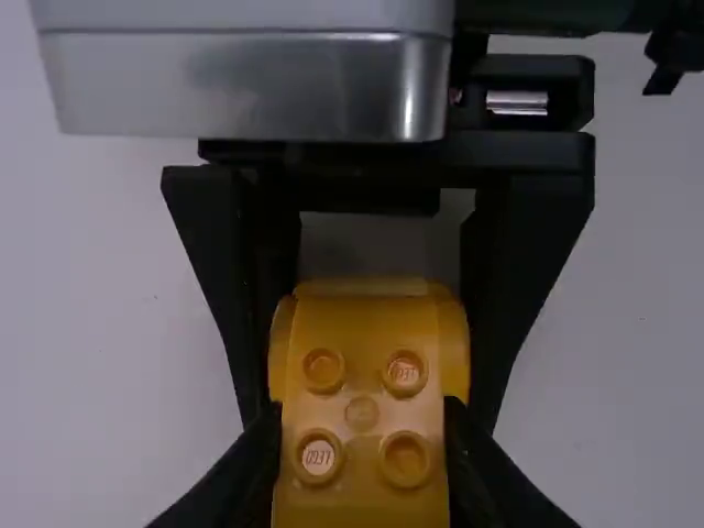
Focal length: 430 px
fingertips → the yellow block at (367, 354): 0.7 inches
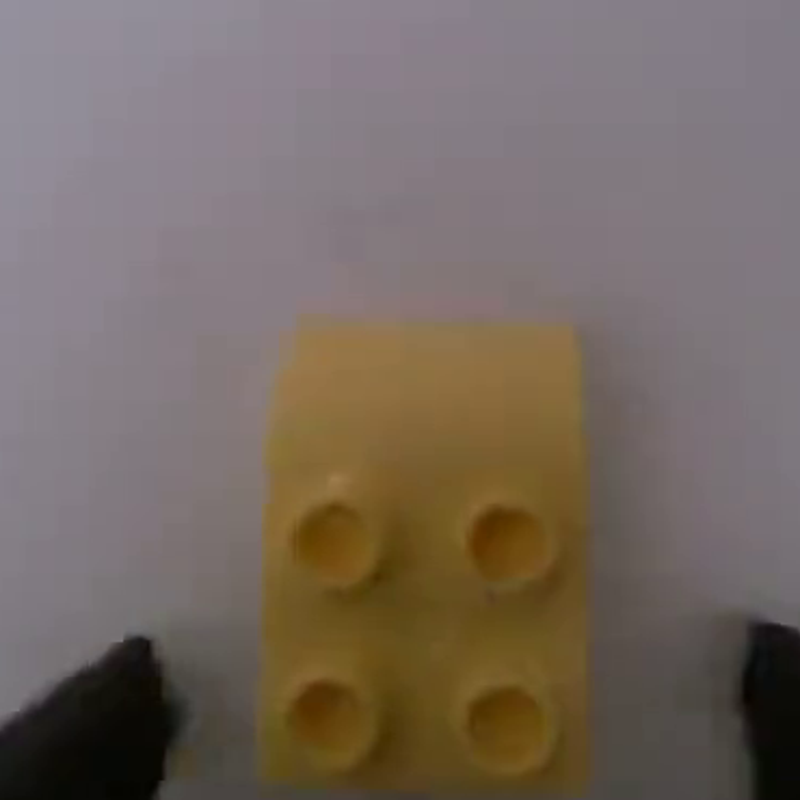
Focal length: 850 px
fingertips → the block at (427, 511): 1.0 inches
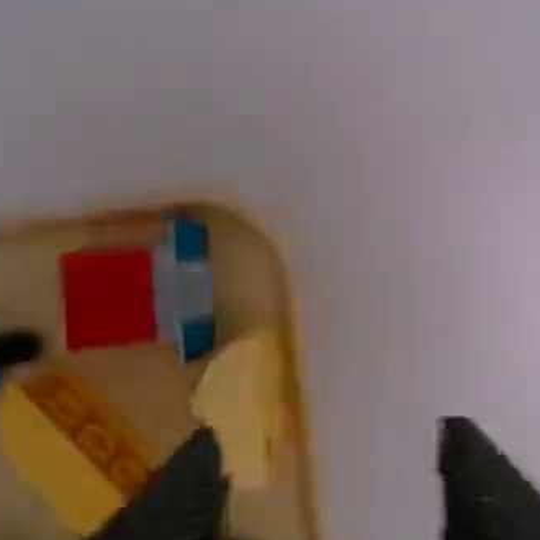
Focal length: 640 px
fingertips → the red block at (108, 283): 5.6 inches
